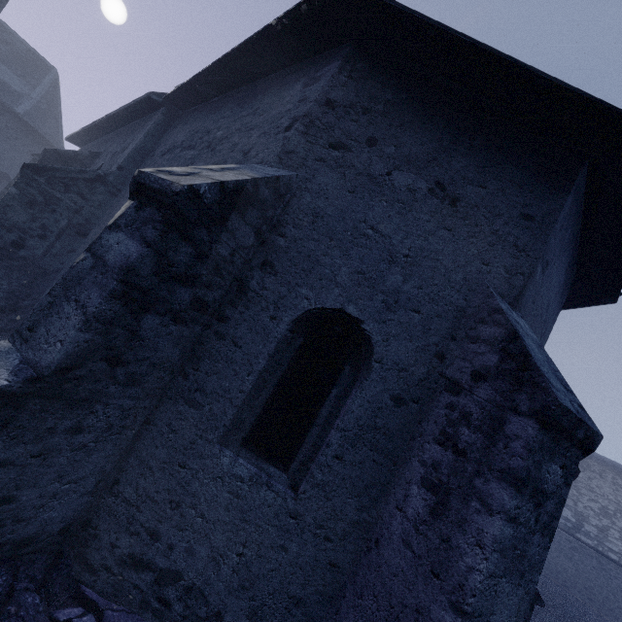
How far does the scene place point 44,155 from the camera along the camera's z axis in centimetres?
979

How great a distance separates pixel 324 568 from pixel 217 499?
1244mm

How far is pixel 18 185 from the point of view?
6598 millimetres

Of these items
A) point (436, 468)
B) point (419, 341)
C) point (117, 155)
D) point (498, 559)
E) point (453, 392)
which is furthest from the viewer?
point (117, 155)

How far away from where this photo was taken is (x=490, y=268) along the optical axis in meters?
3.60

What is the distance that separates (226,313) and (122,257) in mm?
1241

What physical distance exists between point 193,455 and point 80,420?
1.11 metres

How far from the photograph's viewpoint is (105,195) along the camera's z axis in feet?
24.9

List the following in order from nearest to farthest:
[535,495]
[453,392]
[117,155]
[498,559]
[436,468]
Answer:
[498,559], [535,495], [436,468], [453,392], [117,155]

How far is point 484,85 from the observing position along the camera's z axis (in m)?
3.76

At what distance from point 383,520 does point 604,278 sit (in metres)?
5.65

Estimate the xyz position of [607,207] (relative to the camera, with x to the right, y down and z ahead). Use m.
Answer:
(4.09, -1.43, 4.29)

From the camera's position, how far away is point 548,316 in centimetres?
514

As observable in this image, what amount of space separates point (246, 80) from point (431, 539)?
741 cm

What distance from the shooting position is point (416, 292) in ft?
11.6

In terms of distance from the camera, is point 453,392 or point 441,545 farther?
point 453,392

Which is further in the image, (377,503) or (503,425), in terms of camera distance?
(377,503)

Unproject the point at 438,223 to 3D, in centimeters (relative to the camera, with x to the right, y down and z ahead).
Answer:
(152, -105, 370)

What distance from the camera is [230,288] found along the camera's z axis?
3.53 meters

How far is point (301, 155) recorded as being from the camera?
12.6 ft

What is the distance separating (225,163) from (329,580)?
5.31 meters

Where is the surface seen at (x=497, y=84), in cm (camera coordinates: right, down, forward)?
(219, -267, 365)

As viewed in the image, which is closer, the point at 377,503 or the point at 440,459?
the point at 440,459
